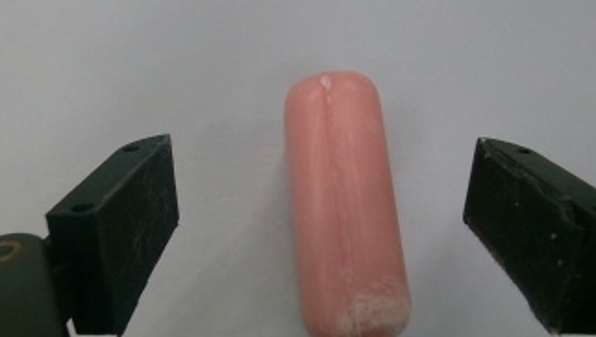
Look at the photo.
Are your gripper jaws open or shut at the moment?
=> Open
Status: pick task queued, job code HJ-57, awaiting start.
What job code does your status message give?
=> The job code is HJ-57.
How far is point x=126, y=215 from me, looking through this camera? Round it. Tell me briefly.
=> Estimated at 3 in.
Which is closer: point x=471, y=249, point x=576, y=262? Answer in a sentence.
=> That would be point x=576, y=262.
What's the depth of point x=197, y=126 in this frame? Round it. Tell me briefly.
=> Roughly 7 in from the viewpoint.
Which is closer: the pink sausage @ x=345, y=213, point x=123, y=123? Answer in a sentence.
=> The pink sausage @ x=345, y=213 is closest.
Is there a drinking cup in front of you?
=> No, there is no drinking cup in view.
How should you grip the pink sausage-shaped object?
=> Grip it gently across its long sides, near the middle, in case it is soft.
